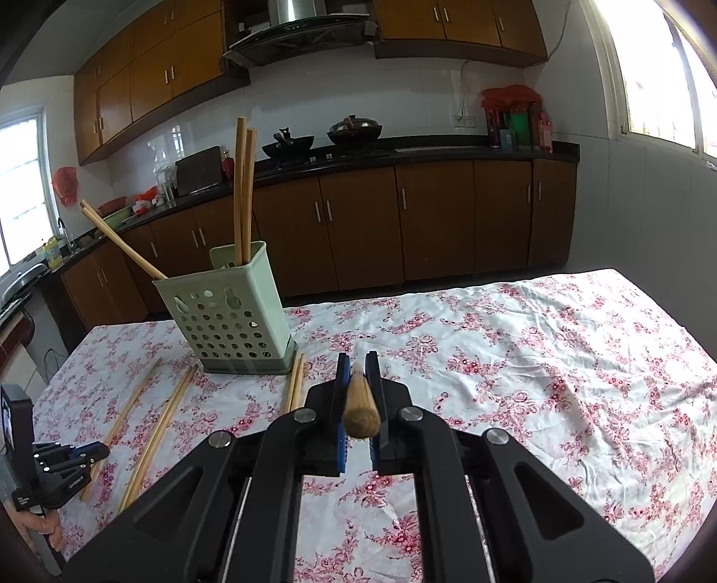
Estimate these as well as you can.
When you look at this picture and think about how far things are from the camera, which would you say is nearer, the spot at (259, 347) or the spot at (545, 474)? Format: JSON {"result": "spot at (545, 474)"}
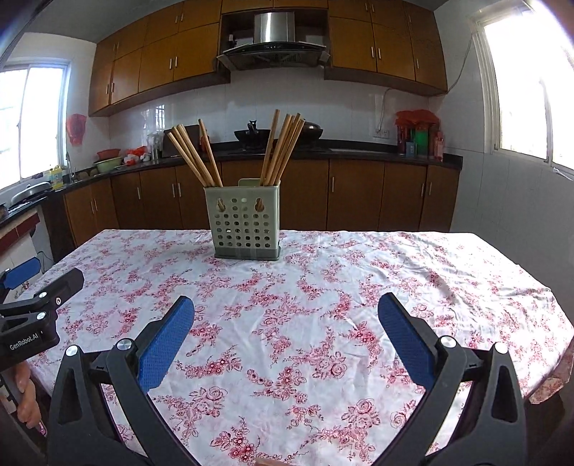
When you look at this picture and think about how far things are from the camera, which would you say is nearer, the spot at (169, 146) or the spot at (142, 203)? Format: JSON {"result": "spot at (142, 203)"}
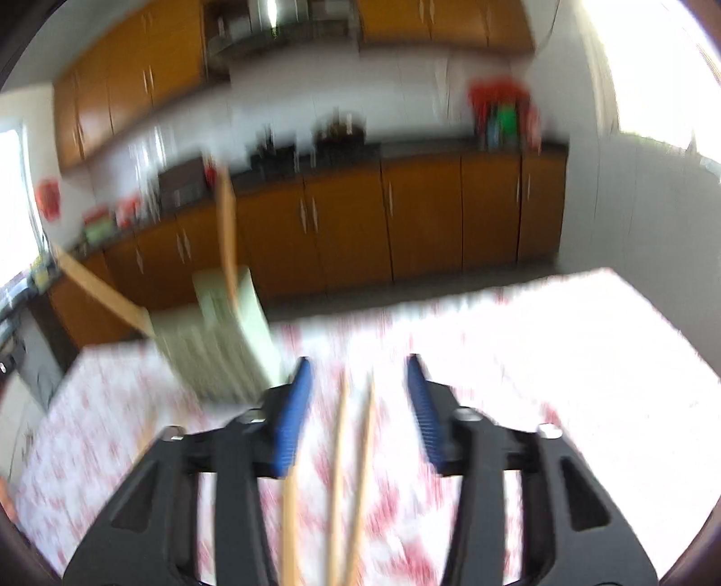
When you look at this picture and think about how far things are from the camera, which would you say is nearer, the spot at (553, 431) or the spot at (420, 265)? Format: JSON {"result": "spot at (553, 431)"}
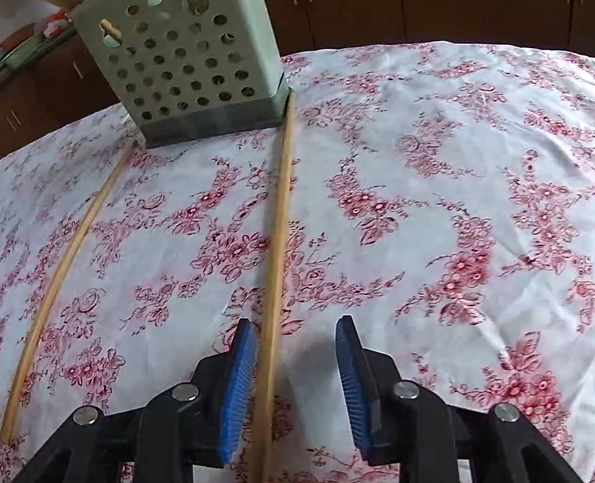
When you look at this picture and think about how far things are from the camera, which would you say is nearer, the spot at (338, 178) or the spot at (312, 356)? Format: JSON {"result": "spot at (312, 356)"}
